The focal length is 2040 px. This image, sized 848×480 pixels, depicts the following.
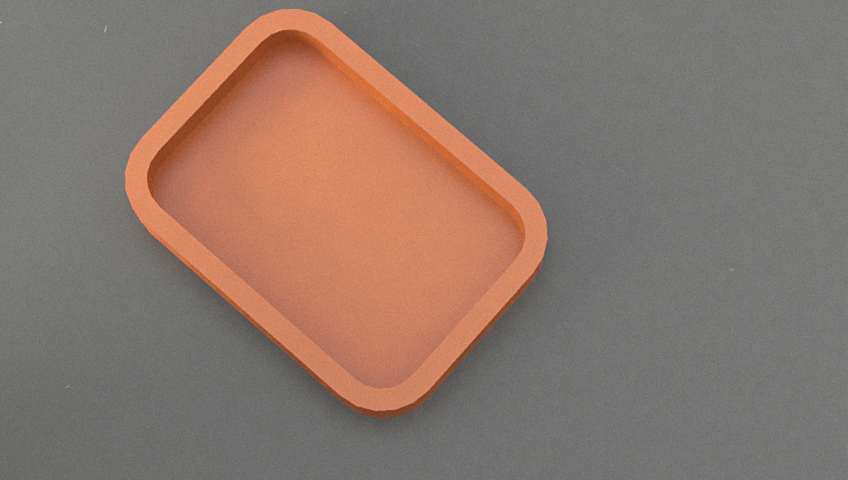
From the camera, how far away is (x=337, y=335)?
651 mm

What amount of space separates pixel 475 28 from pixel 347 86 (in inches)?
1.85

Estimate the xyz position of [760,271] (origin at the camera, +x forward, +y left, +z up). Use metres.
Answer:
(0.658, -0.108, -0.010)

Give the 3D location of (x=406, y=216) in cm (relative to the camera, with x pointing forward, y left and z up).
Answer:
(66.0, 0.6, 0.8)

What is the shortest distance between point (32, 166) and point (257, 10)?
9.0cm

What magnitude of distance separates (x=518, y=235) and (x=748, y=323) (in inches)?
3.10

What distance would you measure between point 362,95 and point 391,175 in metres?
0.03

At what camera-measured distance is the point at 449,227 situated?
25.95 inches

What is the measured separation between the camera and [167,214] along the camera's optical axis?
2.122ft

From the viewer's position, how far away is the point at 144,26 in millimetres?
678

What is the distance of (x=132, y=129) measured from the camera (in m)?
0.67

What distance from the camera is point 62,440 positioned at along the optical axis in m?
0.65

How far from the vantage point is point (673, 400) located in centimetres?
64.9

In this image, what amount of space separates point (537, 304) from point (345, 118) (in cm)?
8.7

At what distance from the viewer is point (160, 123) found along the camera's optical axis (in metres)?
0.65

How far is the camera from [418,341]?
0.65 meters

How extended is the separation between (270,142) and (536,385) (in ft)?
0.38

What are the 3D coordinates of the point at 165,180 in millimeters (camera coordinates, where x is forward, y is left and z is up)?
(663, 84, 19)
